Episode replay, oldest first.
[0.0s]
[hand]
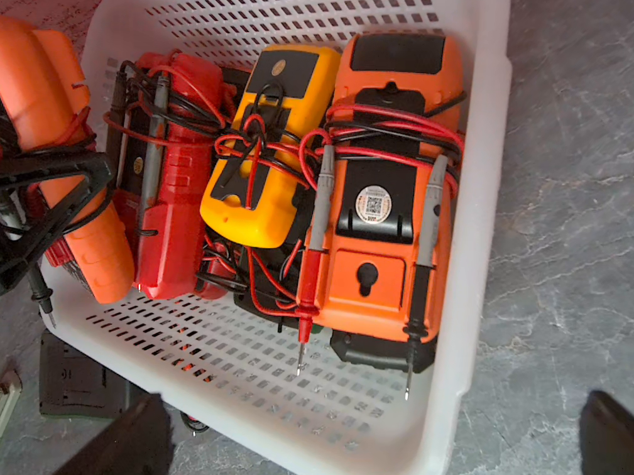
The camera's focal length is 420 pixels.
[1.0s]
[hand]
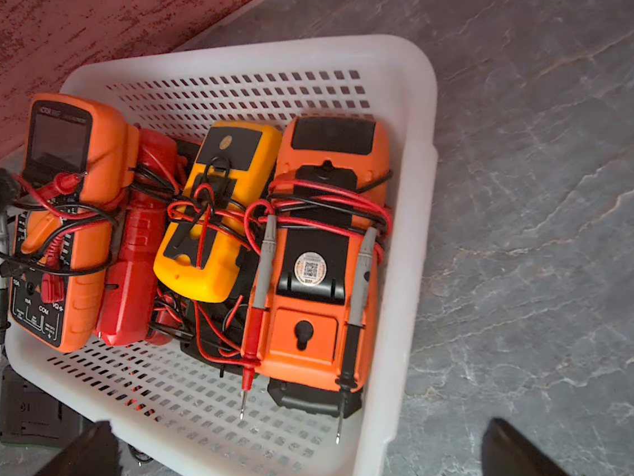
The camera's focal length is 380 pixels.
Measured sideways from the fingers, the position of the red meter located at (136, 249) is 13 cm left.
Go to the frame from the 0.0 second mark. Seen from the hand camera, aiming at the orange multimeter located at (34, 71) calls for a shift up.
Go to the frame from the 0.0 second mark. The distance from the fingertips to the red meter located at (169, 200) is 26 cm.
